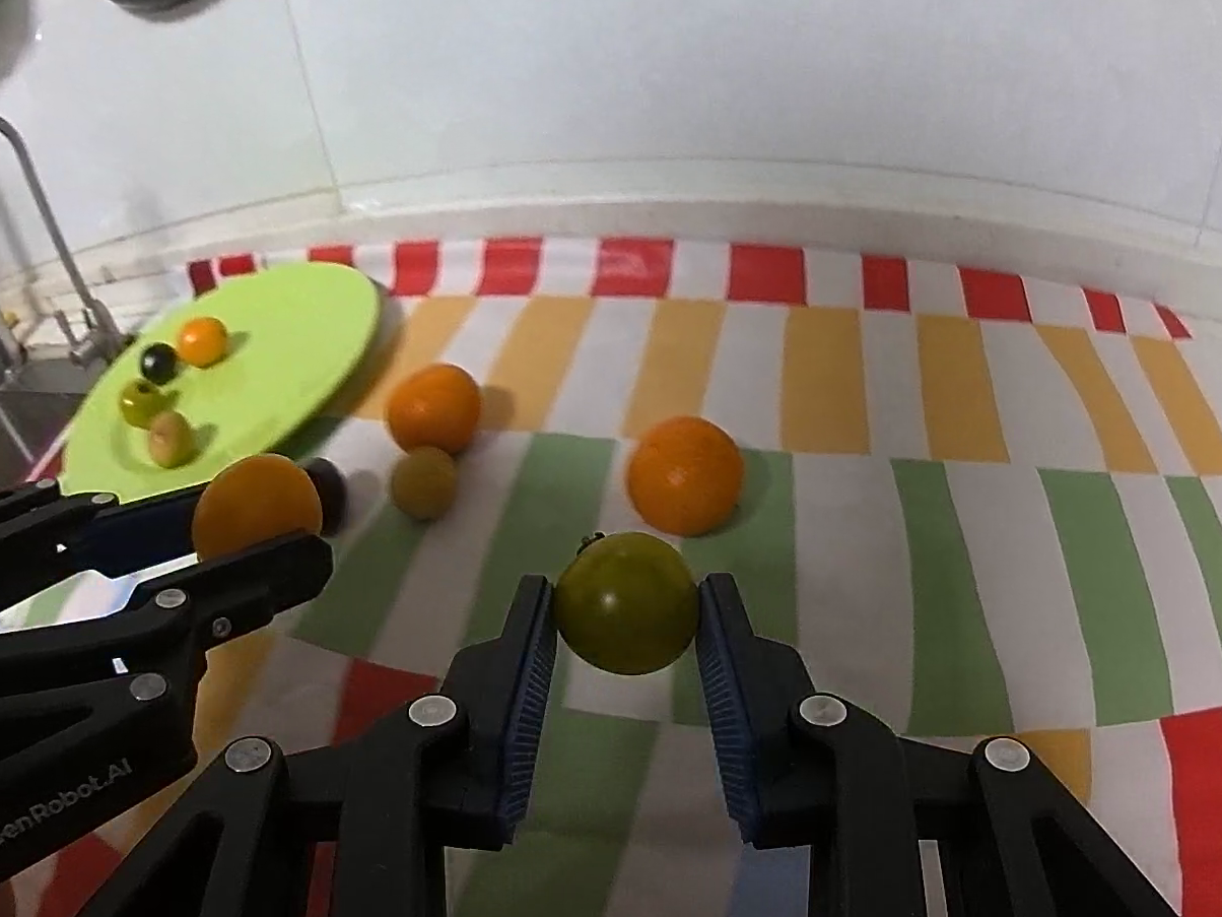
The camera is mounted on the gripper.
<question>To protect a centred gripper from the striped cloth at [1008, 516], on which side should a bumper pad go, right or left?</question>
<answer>right</answer>
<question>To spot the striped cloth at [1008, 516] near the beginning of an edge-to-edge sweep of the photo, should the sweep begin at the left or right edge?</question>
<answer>right</answer>
